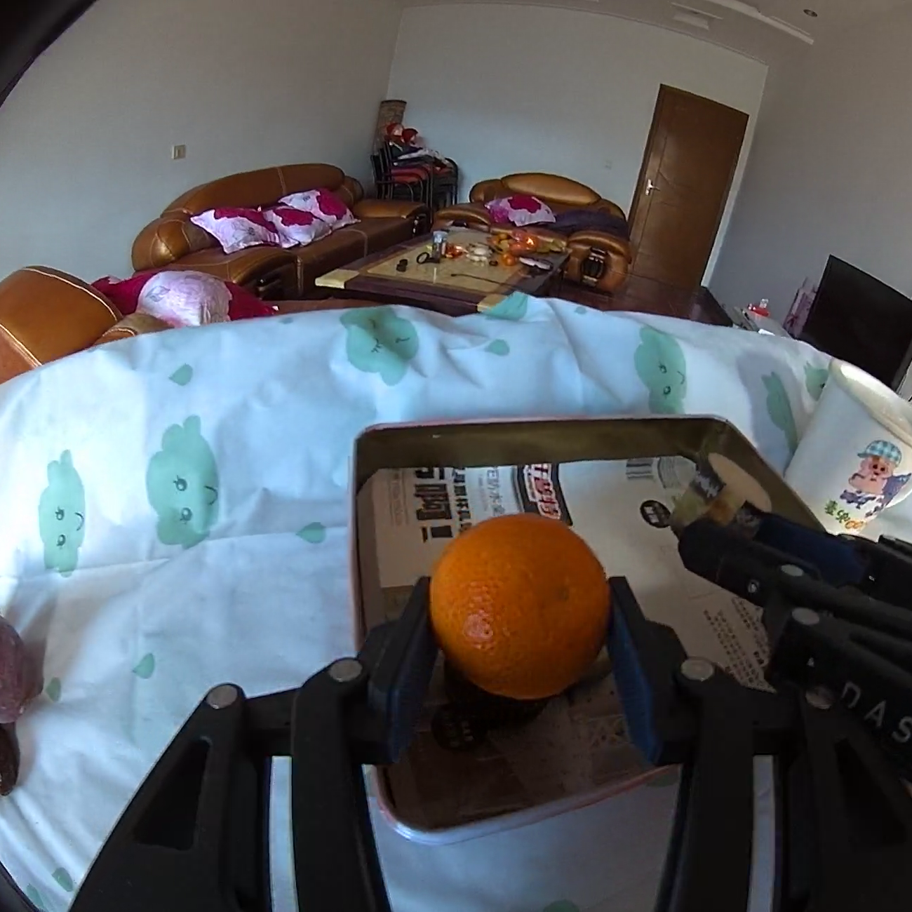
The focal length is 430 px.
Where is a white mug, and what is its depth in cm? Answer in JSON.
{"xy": [863, 451], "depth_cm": 19.7}
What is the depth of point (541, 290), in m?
1.605
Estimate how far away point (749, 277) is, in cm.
291.2
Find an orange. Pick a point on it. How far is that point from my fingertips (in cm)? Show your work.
Where the fingertips would meet: pixel (520, 591), depth ≈ 13.1 cm
Orange: pixel (520, 602), depth ≈ 8.9 cm
Forward = object depth - fingertip depth = 8.9 - 13.1 = -4.2 cm
Right of the fingertips ≈ 0.0 cm
Down from the fingertips ≈ -0.9 cm
Straight-line distance = √(forward² + right² + down²) = √((-4.2)² + 0.0² + (-0.9)²) = 4.3 cm
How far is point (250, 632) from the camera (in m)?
0.137
